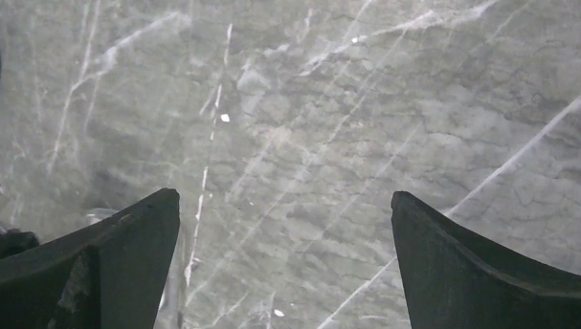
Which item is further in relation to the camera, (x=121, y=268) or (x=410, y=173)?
(x=410, y=173)

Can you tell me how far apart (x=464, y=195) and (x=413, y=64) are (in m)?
0.071

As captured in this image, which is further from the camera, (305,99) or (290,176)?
(290,176)

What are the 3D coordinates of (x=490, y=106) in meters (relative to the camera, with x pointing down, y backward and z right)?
(-0.027, -0.193, 0.095)

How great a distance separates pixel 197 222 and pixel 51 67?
0.203 meters

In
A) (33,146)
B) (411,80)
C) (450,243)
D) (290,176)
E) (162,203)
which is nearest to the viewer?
(450,243)

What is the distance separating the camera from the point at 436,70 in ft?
0.660

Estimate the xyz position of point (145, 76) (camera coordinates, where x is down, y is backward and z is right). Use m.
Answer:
(-0.066, -0.311, -0.109)

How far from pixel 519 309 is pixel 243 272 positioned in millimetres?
261

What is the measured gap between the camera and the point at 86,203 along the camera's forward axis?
39.6 centimetres

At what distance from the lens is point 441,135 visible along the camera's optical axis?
0.208 meters

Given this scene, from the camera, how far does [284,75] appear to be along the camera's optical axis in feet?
0.811

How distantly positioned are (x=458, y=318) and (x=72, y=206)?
409 mm

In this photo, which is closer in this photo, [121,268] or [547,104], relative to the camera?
[121,268]

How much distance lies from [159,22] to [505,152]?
237 mm

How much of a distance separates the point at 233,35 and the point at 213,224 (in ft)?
0.450

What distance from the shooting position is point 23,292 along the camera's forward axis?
0.069 meters

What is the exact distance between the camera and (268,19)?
244 millimetres

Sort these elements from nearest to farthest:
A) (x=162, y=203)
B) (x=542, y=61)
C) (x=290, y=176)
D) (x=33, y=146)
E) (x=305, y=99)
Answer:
1. (x=162, y=203)
2. (x=542, y=61)
3. (x=305, y=99)
4. (x=290, y=176)
5. (x=33, y=146)

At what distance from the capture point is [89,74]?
346mm

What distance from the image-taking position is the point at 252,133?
0.271 metres

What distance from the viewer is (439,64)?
0.655 feet

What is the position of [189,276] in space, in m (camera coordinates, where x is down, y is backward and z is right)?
(0.091, -0.341, -0.081)
